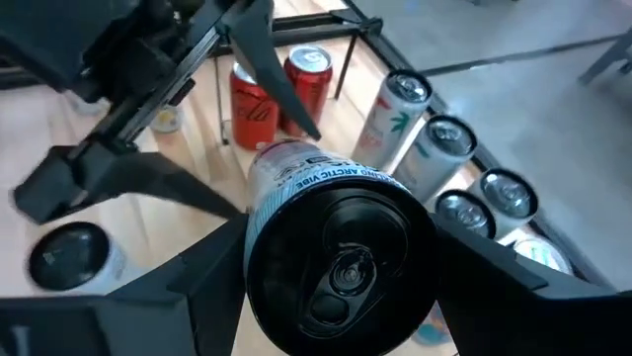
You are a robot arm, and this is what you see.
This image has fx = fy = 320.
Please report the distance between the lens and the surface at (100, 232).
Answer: 25.1 cm
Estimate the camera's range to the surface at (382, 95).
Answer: 35.8 cm
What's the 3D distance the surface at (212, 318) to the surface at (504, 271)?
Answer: 6.4 cm
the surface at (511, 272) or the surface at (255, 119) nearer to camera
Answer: The surface at (511, 272)
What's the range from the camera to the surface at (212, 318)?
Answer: 7.1 cm
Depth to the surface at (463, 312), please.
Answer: 8.1 cm
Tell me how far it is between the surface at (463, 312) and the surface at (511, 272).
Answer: 2.1 cm
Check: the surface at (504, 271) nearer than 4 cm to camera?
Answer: No
